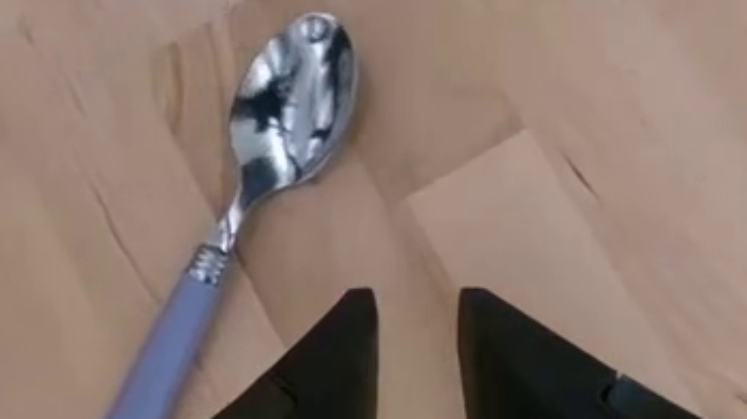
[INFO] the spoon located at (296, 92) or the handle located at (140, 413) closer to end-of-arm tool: The spoon.
